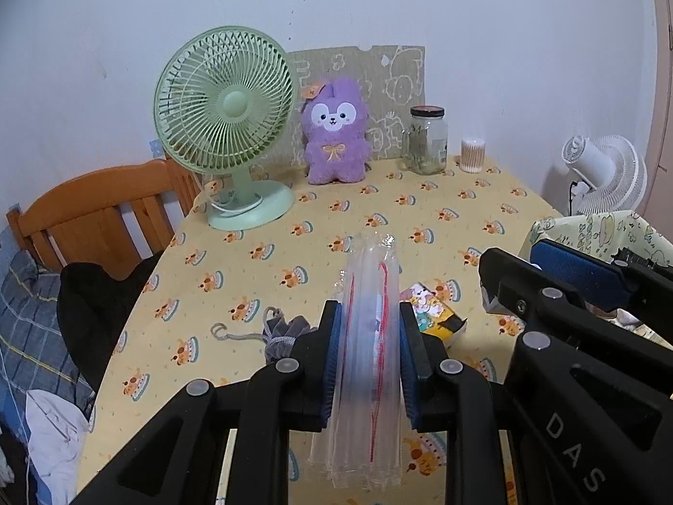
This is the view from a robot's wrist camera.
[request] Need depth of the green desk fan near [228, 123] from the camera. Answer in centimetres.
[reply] 34.2 cm
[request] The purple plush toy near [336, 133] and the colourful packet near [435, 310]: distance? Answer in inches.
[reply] 16.1 in
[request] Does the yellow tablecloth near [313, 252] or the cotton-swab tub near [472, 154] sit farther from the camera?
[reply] the cotton-swab tub
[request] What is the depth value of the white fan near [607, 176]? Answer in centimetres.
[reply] 60.8 cm
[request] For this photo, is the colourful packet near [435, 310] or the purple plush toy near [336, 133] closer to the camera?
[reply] the colourful packet
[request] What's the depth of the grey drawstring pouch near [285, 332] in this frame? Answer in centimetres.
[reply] 25.1 cm
